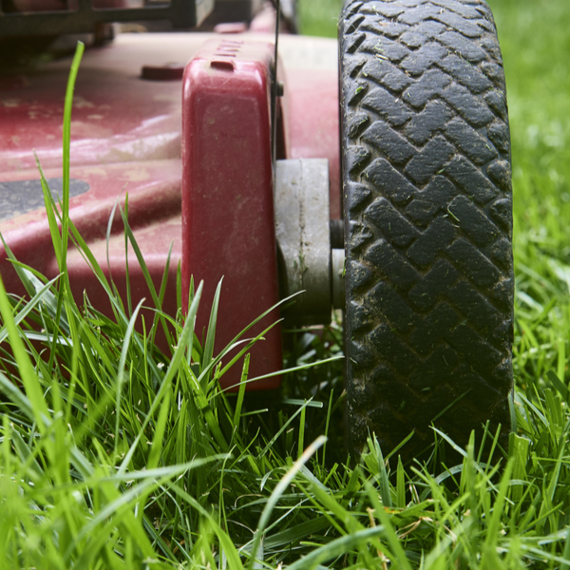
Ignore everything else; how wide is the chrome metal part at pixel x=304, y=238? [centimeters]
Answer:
around 2.8cm
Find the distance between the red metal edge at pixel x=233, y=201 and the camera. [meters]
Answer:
around 0.495m
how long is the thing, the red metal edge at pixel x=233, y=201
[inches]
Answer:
around 5.7in
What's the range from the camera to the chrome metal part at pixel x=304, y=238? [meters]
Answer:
around 0.507m
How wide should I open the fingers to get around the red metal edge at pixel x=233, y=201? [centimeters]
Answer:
around 3.6cm
